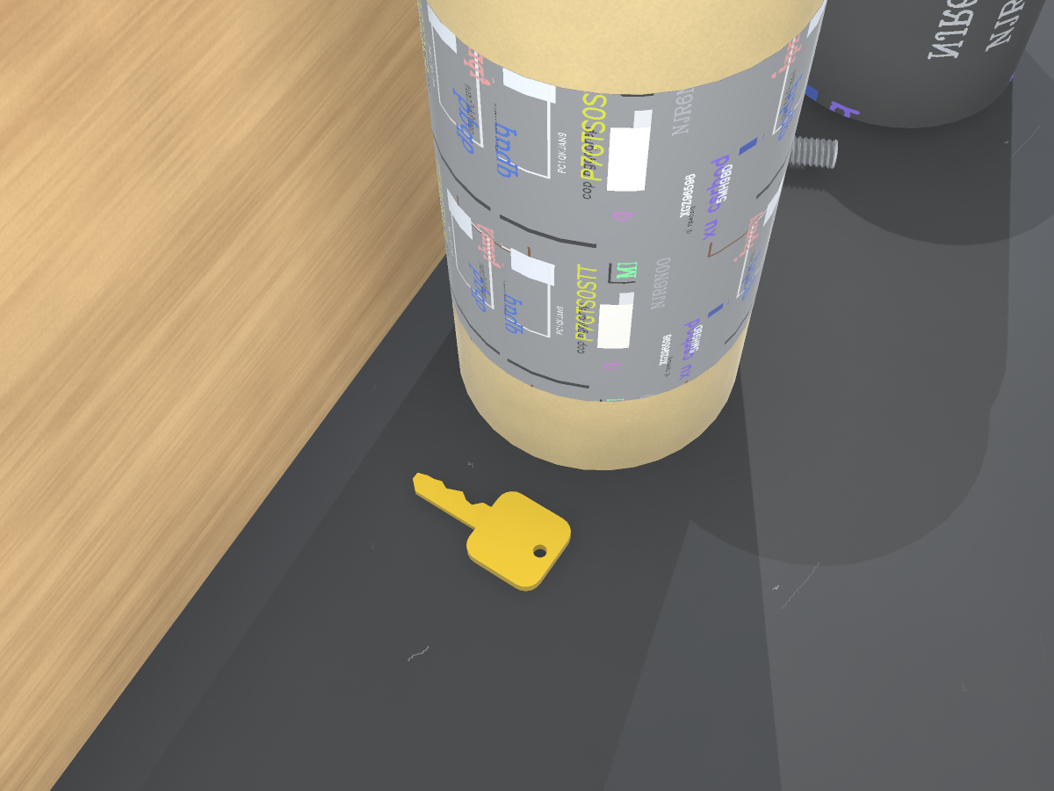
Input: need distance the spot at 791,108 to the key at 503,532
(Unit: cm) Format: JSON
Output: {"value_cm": 14.9}
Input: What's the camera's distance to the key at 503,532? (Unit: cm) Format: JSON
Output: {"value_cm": 36.0}
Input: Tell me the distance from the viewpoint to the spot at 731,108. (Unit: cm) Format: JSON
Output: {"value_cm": 25.1}
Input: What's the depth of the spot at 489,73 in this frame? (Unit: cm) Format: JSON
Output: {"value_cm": 24.8}
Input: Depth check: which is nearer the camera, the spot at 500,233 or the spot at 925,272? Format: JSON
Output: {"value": "spot at 500,233"}
